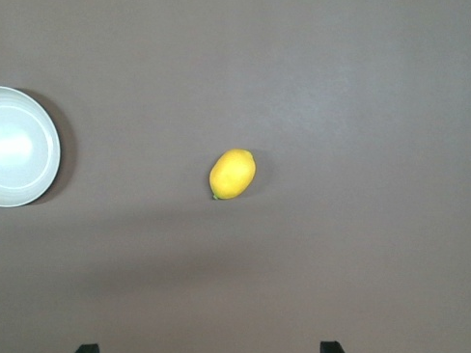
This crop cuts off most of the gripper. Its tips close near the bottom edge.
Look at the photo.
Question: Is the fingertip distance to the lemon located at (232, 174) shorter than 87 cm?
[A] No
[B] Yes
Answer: B

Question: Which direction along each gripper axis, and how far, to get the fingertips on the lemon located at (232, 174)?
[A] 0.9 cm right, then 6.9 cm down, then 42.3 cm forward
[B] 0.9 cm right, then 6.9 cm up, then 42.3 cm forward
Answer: B

